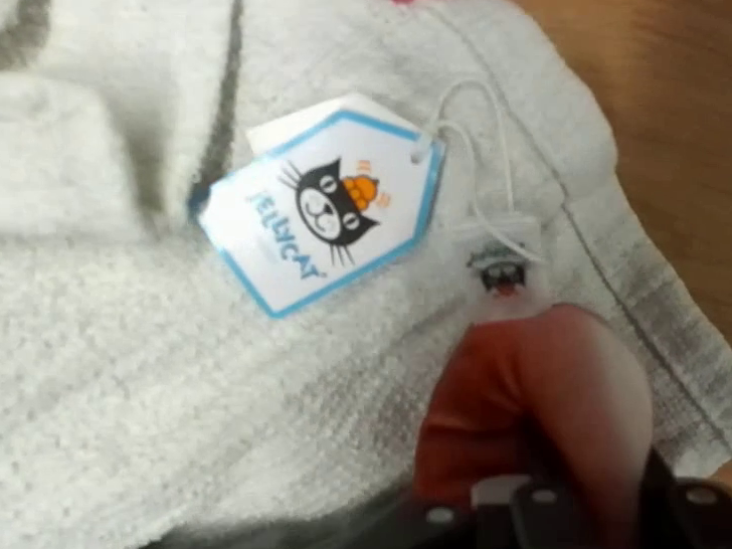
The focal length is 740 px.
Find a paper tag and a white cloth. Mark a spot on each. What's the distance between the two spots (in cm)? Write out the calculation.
Paper tag: pixel (317, 213), depth ~ 16.3 cm
White cloth: pixel (66, 407), depth ~ 16.3 cm
Gap across the image ~ 7.0 cm
Depth gap = 16.3 - 16.3 = 0.0 cm
Total distance = sqrt(gap across the image**2 + depth gap**2) = sqrt(7.0**2 + 0.0**2) = 7.0 cm
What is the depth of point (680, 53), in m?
0.186
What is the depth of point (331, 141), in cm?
15.8
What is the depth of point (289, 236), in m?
0.164
